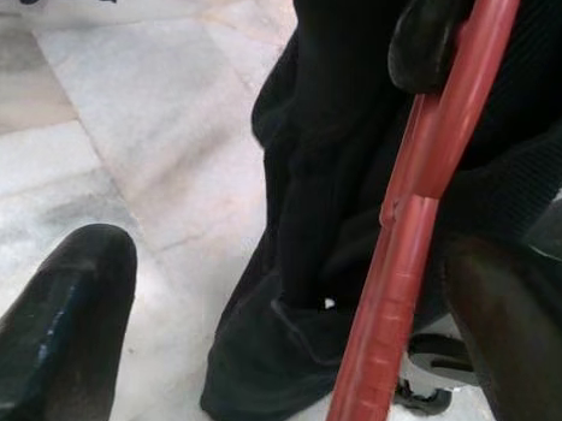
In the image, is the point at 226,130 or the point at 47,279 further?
the point at 226,130

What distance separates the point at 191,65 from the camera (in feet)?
3.21

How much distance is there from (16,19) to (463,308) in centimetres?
110.3

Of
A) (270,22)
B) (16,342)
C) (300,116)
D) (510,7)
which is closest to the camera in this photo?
(16,342)

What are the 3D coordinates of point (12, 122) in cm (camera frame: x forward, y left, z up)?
(85.1, 48.5, 16.0)

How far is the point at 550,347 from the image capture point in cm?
7.0

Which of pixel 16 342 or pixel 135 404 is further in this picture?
pixel 135 404

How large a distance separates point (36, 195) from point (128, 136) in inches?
7.49

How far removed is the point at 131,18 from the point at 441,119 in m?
1.03

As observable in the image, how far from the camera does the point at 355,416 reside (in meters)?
0.12

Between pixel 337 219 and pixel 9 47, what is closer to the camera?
pixel 337 219

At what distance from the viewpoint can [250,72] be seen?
1.00m

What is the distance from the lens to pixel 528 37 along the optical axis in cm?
10.3

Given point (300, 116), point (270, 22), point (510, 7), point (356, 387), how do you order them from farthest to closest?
1. point (270, 22)
2. point (300, 116)
3. point (356, 387)
4. point (510, 7)

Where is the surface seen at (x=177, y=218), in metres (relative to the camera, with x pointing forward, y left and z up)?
(0.829, 0.176, -0.013)

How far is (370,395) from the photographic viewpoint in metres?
0.12

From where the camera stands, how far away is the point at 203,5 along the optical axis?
1055 mm

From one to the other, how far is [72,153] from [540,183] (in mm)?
852

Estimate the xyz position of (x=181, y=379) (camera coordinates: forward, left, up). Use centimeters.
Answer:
(71.8, 14.6, -24.9)

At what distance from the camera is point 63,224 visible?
789mm

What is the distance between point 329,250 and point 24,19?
3.292 feet

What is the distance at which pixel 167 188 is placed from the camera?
851 mm

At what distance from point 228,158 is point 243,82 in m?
0.18
